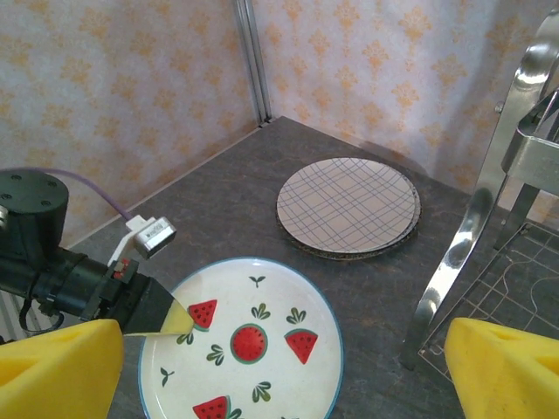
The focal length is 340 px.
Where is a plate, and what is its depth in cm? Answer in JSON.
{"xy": [260, 357], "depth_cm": 35.2}
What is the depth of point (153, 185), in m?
0.859
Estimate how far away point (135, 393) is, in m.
0.477
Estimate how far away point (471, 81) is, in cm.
54.0
